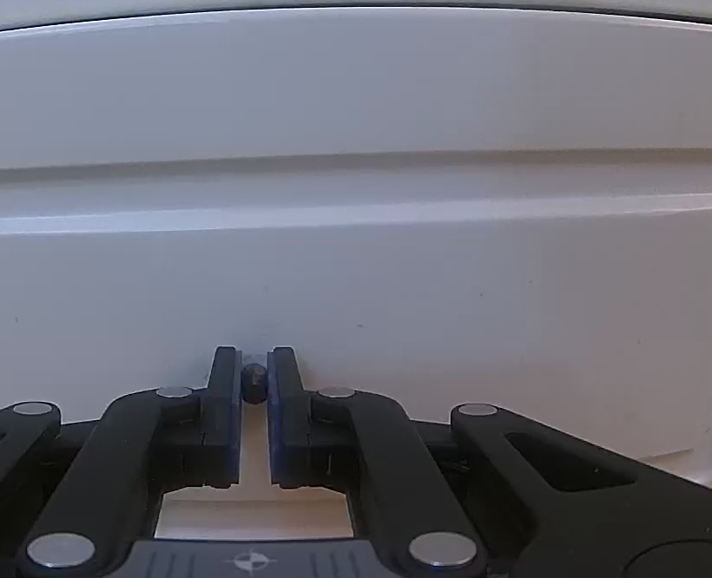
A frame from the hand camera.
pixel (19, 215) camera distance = 16 cm
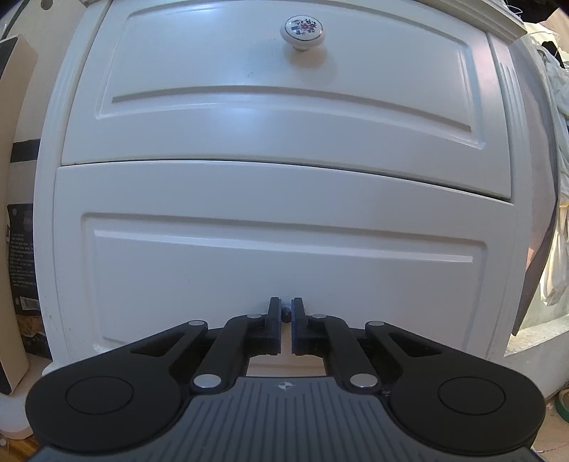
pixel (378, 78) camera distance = 16 cm
